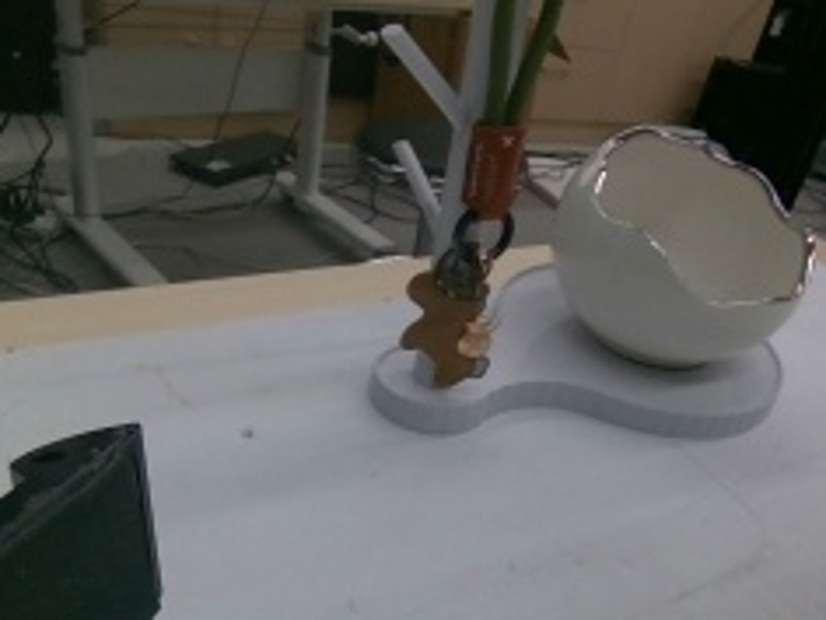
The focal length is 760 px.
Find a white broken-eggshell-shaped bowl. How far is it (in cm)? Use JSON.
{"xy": [691, 250], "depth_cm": 44.5}
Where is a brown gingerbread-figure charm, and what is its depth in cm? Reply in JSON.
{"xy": [449, 327], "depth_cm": 33.5}
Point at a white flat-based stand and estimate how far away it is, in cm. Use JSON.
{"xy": [575, 394], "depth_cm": 38.2}
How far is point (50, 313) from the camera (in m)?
0.413
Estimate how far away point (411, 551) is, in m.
0.292
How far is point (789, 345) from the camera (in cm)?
49.2
